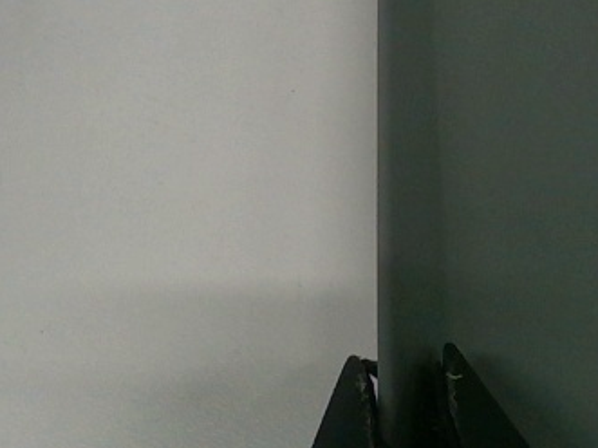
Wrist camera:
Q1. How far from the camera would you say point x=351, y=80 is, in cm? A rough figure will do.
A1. 15cm

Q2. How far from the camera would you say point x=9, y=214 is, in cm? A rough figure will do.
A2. 16cm

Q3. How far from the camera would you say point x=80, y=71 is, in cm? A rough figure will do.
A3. 17cm

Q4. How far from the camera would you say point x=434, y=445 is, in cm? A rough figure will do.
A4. 9cm

